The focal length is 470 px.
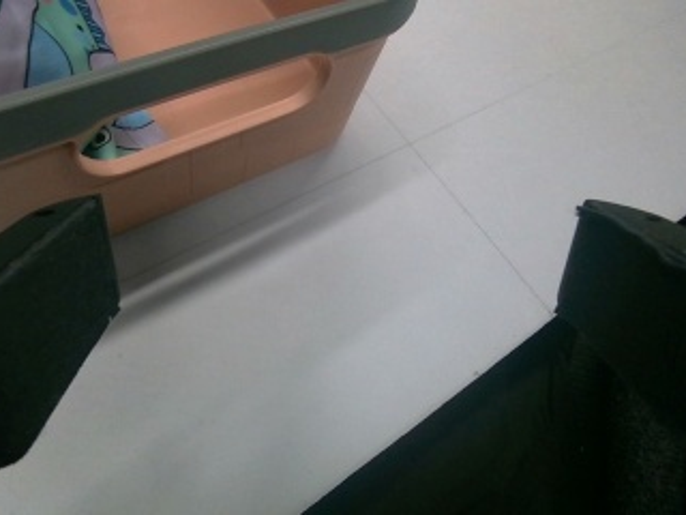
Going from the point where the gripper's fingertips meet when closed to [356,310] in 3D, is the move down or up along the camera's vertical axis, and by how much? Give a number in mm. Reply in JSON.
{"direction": "down", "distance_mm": 26}

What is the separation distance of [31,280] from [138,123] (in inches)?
5.56

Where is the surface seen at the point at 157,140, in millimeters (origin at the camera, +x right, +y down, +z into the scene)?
(-78, -49, 188)

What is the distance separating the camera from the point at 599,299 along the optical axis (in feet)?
0.277

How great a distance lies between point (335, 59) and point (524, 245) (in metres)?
0.129

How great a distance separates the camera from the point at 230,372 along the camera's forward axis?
170 millimetres

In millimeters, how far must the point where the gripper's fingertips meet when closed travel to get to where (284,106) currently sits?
80

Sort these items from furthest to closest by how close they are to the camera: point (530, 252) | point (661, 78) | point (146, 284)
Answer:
point (661, 78) > point (530, 252) > point (146, 284)

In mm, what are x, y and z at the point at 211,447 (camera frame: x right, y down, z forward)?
(-46, 66, 158)

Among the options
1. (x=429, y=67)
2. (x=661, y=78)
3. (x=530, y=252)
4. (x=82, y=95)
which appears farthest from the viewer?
(x=661, y=78)

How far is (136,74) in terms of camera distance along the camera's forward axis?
0.368 ft

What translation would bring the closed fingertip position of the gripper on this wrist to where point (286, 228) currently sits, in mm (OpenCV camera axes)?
(-21, -8, 94)

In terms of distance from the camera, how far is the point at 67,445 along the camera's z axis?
0.484ft

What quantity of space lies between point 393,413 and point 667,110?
0.267 metres

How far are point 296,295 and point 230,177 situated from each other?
5.7 cm

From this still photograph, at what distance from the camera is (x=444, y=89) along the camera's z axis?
264mm

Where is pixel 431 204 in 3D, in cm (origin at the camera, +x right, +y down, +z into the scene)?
(4.2, -2.5, 22.7)

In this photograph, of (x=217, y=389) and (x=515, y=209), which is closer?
(x=217, y=389)

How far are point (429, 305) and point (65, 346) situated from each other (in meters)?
0.156

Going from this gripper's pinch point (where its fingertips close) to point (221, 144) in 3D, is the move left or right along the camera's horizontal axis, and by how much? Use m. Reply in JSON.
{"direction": "left", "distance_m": 0.040}

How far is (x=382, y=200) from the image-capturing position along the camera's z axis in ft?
0.726

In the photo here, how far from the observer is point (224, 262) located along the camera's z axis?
18.8cm

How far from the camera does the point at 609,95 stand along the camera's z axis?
0.297m

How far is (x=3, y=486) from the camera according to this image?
139mm

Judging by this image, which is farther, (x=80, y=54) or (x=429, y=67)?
(x=429, y=67)

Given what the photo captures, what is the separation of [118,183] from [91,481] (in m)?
0.099

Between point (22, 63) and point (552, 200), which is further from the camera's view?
point (552, 200)
